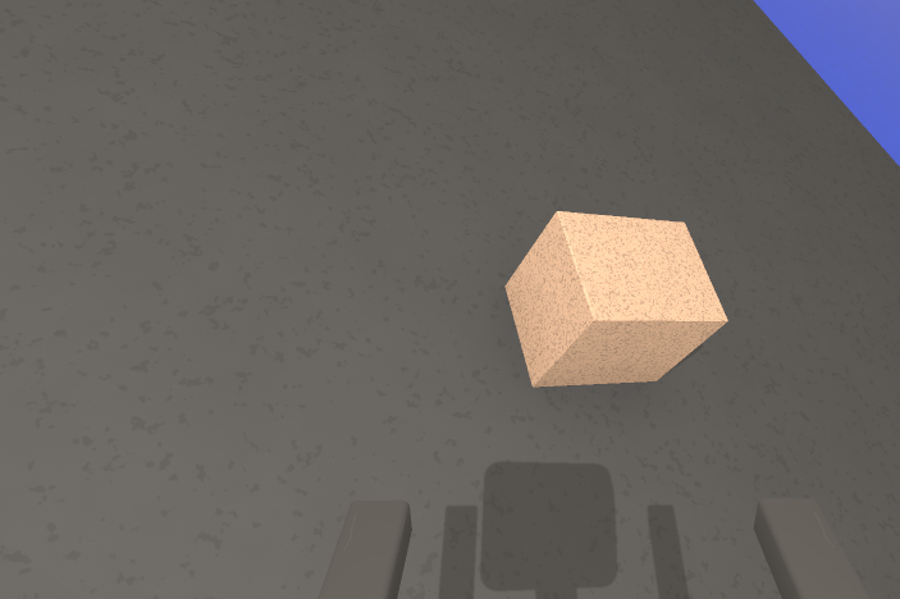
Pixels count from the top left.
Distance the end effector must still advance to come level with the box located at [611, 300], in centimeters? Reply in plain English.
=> The forward distance from the fingertips along the gripper's pointing direction to the box located at [611, 300] is 19.1 cm.
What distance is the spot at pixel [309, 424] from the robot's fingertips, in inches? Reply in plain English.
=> The distance separating the spot at pixel [309, 424] from the fingertips is 7.9 in.
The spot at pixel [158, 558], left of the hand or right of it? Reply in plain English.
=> Relative to the gripper, the spot at pixel [158, 558] is on the left.
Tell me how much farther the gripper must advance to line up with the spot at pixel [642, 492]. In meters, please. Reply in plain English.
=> Ignoring sideways offset, the spot at pixel [642, 492] is ahead of the fingertips along the tool axis by 0.179 m.
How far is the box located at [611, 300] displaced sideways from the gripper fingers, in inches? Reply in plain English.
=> Taken left-right from the claw, the box located at [611, 300] is located 1.1 in right.
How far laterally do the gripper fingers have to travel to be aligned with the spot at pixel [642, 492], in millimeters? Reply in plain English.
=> The left/right gap between the gripper fingers and the spot at pixel [642, 492] measures 48 mm right.
